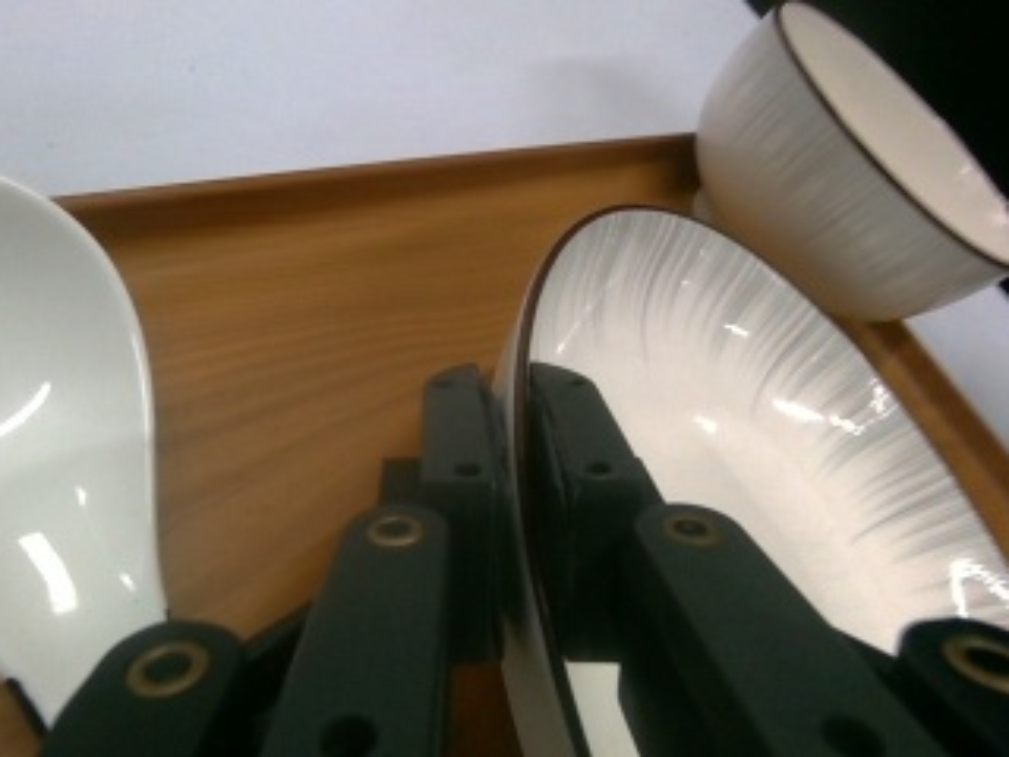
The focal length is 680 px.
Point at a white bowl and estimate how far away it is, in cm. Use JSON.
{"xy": [849, 187], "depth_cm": 18.3}
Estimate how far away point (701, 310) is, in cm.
17.9
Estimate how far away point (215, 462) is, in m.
0.113
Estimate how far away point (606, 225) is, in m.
0.160
